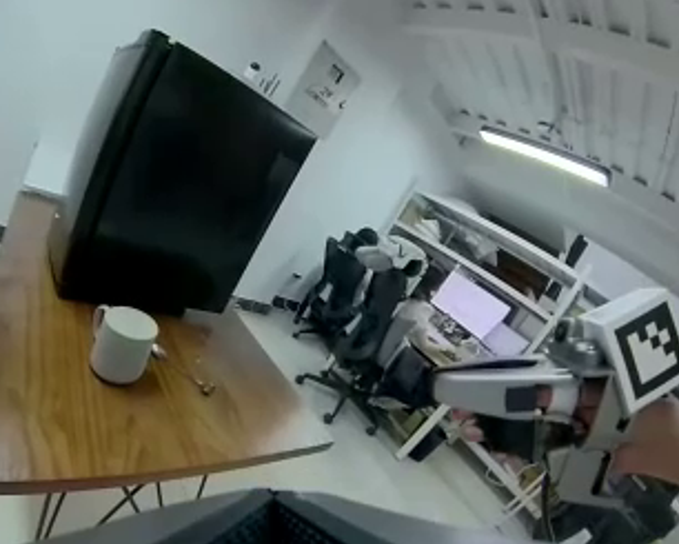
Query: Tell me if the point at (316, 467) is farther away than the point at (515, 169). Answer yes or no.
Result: No
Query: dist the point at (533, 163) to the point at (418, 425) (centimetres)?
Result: 323 centimeters
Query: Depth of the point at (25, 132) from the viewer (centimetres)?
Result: 132 centimeters
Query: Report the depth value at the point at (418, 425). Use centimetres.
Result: 232 centimeters
